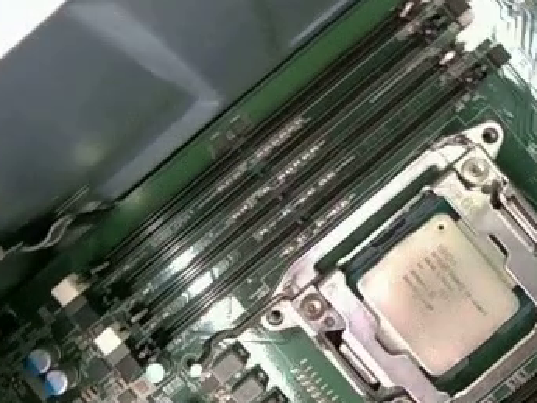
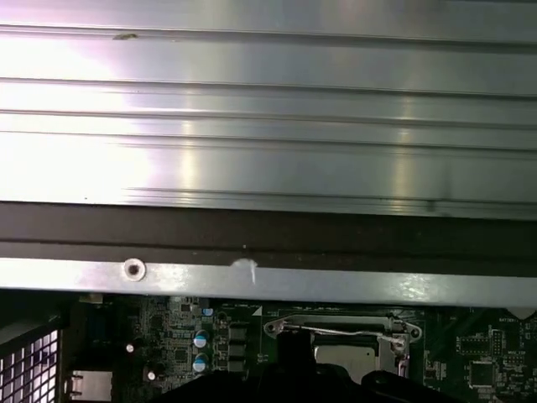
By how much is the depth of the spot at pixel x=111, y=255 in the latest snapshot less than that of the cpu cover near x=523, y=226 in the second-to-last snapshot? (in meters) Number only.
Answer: 0.126
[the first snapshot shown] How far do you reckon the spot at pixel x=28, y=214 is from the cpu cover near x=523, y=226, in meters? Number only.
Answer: 0.149
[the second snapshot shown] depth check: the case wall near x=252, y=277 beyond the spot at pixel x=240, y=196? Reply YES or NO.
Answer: NO
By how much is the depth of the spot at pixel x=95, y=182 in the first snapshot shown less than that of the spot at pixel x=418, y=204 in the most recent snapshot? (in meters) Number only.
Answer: 0.053
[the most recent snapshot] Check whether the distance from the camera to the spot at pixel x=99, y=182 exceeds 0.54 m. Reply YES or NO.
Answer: NO
